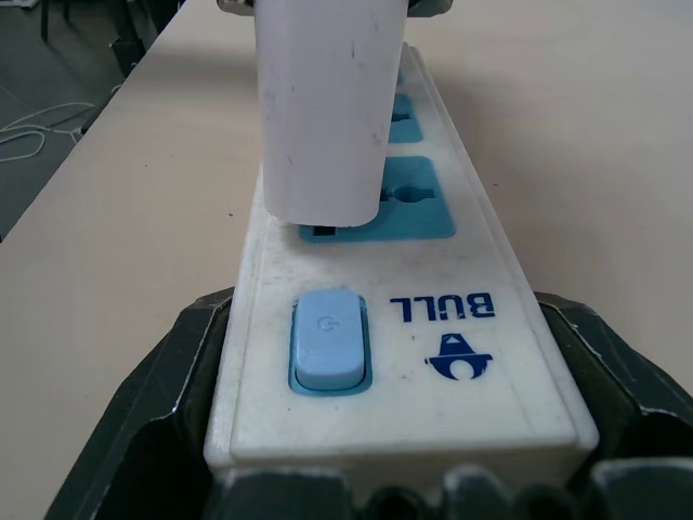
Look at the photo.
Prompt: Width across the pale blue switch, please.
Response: 11 mm

